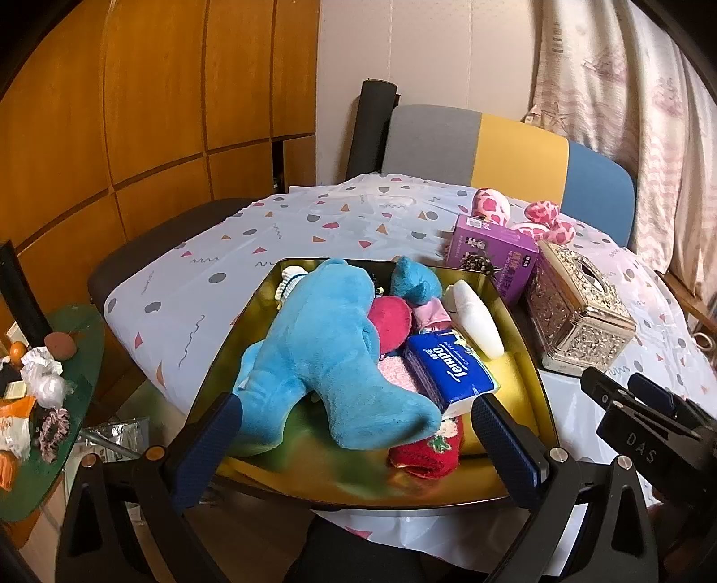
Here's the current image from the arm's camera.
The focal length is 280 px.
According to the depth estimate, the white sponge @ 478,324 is 0.231 metres from the camera.
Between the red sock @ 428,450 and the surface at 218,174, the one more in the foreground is the red sock @ 428,450.
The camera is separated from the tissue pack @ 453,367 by 0.200 metres.
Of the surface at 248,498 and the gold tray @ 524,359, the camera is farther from the surface at 248,498.
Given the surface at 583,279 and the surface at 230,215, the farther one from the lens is the surface at 230,215.
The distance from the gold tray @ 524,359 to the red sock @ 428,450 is 0.135 metres.
